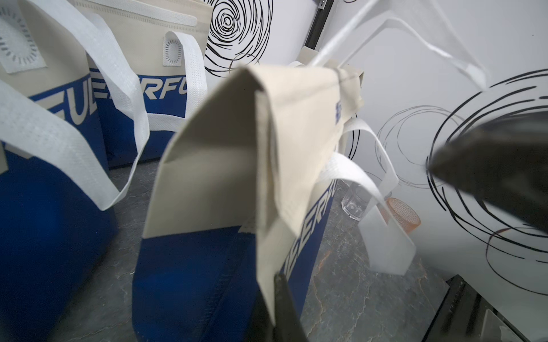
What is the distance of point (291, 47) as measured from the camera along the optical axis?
705 mm

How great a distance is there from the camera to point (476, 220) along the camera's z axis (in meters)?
0.416

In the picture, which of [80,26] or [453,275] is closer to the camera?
[80,26]

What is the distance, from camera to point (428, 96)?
465mm

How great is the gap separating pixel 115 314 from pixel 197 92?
9.56 inches

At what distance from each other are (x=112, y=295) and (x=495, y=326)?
647 mm

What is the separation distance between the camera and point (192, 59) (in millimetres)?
221

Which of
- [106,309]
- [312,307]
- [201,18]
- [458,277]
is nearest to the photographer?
[106,309]

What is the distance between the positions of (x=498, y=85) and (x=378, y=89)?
9.17 inches

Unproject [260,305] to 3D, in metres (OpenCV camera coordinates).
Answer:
(-0.004, 0.045, 0.069)

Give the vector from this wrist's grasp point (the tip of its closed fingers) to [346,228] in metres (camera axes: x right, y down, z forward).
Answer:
(0.166, 0.067, 0.335)

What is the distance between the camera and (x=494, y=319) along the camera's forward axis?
1.248ft

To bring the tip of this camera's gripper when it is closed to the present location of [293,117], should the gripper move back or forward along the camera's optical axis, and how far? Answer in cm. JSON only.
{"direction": "back", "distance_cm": 4.5}

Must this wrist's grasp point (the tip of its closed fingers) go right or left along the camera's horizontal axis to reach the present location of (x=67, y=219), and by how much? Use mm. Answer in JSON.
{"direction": "left", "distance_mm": 165}

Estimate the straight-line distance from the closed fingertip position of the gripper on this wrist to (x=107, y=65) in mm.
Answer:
162

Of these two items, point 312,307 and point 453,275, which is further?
point 453,275

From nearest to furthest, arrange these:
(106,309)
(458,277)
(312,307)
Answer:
(106,309)
(312,307)
(458,277)

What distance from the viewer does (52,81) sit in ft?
0.427

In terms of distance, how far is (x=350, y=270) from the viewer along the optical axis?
350mm

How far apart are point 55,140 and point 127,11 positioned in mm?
184

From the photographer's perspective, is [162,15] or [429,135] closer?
[162,15]

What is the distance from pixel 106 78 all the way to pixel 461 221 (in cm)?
64.3

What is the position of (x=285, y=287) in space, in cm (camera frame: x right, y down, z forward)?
(0.6, 4.4, 7.9)

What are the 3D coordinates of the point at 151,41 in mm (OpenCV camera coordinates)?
(-139, -143, 220)

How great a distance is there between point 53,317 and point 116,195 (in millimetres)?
132

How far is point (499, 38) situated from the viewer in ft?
1.224

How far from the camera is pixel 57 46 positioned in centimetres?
13.2
